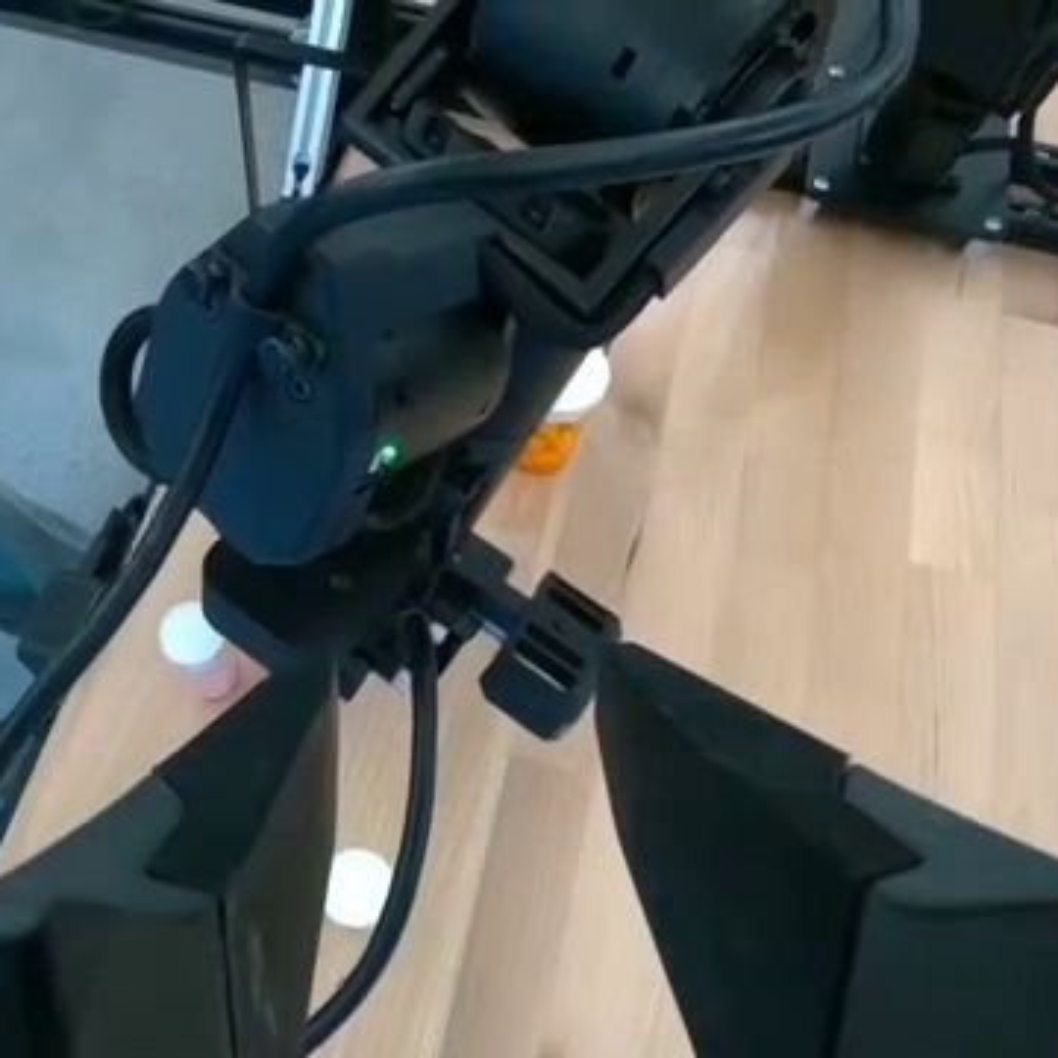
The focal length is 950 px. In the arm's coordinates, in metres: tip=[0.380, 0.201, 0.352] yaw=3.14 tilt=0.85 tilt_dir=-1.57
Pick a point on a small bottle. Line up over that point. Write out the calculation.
Small bottle: at (177, 636)
Where the gripper would land: (426, 929)
Error right in the picture ~ -0.097 m
Error up in the picture ~ 0.102 m
Picture right, in the arm's axes = (cos(yaw), sin(yaw)) = (cos(3.14), sin(3.14)) = (-1.000, 0.002)
Picture up, in the arm's axes = (-sin(yaw), cos(yaw)) = (-0.002, -1.000)
Move = error right * picture right + error up * picture up = -0.097 * (-1.000, 0.002) + 0.102 * (-0.002, -1.000) = (0.097, -0.102) m
Target = tip + move = (0.380, 0.201) + (0.097, -0.102) = (0.477, 0.099) m
Length of the move = sqrt(0.097**2 + (-0.102)**2) = 0.141 m
Lined up to begin with (within 0.02 m)? 0.141 >= 0.02, so no
